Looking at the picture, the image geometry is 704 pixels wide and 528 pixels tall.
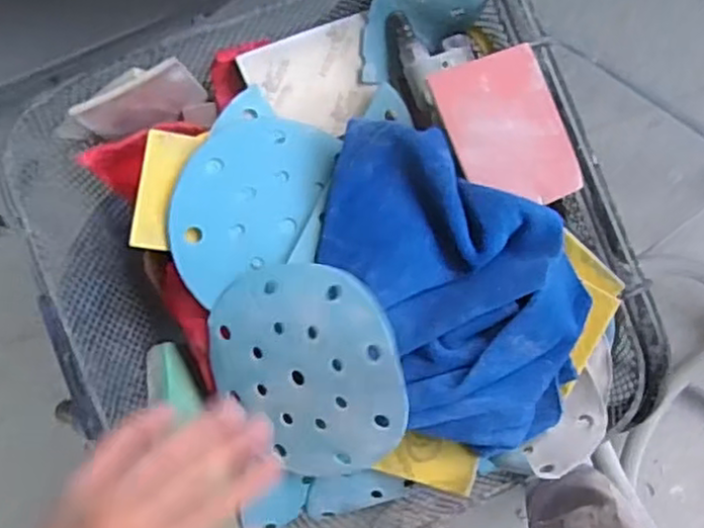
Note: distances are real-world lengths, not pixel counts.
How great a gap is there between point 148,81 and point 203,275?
132mm

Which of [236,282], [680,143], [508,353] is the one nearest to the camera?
[508,353]

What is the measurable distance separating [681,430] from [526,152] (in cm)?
95.0

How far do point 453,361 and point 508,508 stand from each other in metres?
0.956

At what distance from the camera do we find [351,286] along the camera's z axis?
443mm

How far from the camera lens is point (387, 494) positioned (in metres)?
0.496

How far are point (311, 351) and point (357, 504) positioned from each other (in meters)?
0.129

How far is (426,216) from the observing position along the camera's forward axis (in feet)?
1.499

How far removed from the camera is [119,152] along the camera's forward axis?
1.696 ft

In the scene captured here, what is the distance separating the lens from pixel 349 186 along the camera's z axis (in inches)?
18.46

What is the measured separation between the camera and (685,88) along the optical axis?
1.149 meters

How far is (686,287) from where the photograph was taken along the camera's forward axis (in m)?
1.178

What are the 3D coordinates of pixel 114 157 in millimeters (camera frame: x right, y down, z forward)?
(-158, -74, 518)

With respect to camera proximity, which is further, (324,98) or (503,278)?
(324,98)

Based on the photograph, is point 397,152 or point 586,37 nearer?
point 397,152

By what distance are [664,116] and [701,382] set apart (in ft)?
1.504

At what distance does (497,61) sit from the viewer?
45.2 centimetres

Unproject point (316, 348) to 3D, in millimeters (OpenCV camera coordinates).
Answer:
(-19, 51, 448)

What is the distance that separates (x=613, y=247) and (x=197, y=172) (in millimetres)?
279

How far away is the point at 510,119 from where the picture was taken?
1.478ft

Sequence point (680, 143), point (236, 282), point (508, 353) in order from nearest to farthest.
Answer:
point (508, 353) < point (236, 282) < point (680, 143)

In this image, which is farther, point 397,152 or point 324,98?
point 324,98

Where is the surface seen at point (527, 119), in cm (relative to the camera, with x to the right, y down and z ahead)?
(11.4, -9.3, 45.2)
